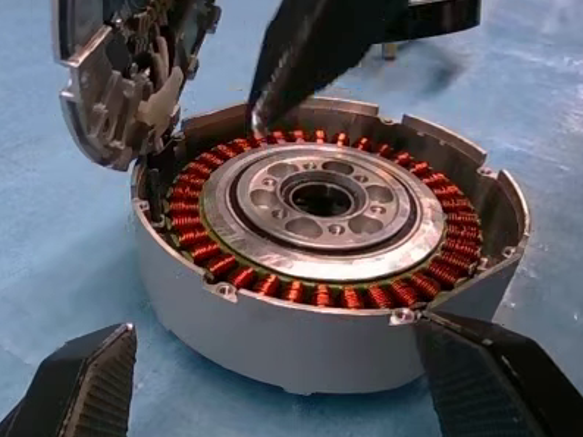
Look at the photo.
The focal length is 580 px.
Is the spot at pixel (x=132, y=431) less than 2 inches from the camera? No
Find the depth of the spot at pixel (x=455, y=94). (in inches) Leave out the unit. 10.7
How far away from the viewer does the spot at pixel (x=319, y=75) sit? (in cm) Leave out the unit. 10.7
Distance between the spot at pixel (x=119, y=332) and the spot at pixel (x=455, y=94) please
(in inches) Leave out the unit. 8.4
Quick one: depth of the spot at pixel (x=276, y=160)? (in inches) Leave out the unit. 6.1
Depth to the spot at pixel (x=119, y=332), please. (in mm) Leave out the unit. 101
